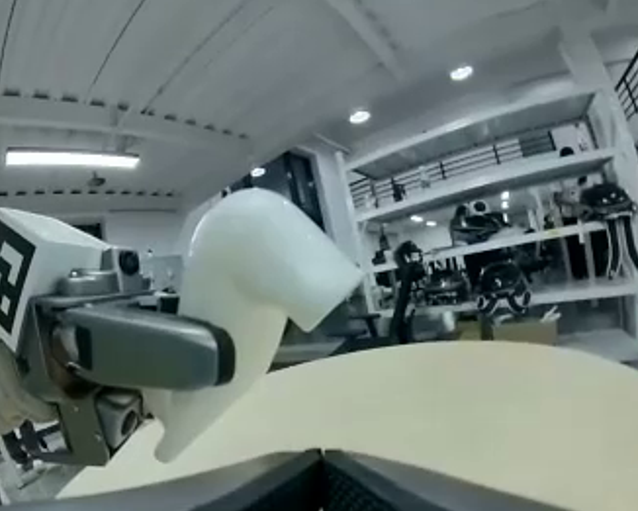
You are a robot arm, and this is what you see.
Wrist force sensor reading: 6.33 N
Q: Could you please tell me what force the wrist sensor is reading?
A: The wrist force sensor is reading 6.33 N.
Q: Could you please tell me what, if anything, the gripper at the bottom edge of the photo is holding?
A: Nothing that can be seen
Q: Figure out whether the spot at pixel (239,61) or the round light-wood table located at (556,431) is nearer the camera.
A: The round light-wood table located at (556,431)
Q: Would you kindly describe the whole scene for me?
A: The view shows a bright indoor workspace with a pale, rounded tabletop in front and a robotic gripper on the left beside a smooth, bent white object. Behind them, tall white shelves hold dark equipment. The ceiling above is pale and fitted with several lights.
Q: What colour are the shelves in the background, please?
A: The shelves are white.
